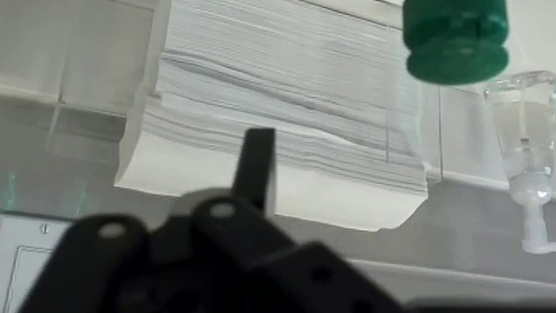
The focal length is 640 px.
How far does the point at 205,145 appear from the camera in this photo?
444 mm

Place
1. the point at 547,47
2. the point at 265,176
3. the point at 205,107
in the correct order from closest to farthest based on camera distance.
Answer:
the point at 265,176, the point at 205,107, the point at 547,47

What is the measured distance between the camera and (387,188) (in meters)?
0.507

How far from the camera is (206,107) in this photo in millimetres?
449

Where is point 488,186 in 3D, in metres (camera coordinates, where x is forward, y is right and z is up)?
(0.758, 0.250, -0.036)

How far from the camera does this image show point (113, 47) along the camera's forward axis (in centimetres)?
54.4

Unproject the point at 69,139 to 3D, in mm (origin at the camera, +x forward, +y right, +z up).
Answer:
(544, -174, 15)

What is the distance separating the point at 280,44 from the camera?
501 millimetres

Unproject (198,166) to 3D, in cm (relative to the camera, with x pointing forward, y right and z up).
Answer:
(46.6, -5.7, -0.7)

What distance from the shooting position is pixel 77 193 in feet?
1.776

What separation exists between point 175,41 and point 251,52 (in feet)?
0.195

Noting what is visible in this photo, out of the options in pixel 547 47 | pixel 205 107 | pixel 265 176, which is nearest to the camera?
pixel 265 176

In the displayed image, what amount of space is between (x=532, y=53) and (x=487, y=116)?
0.489 feet

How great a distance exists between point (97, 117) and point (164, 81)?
0.420ft

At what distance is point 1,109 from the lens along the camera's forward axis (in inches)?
21.78

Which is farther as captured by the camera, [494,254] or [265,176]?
[494,254]

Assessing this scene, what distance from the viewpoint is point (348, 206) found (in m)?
0.524

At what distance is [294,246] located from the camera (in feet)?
0.341

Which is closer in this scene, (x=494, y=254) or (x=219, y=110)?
(x=219, y=110)

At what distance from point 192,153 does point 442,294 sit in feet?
1.237

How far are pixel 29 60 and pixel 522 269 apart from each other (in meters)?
0.578

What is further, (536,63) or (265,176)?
(536,63)

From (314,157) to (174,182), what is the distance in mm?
108
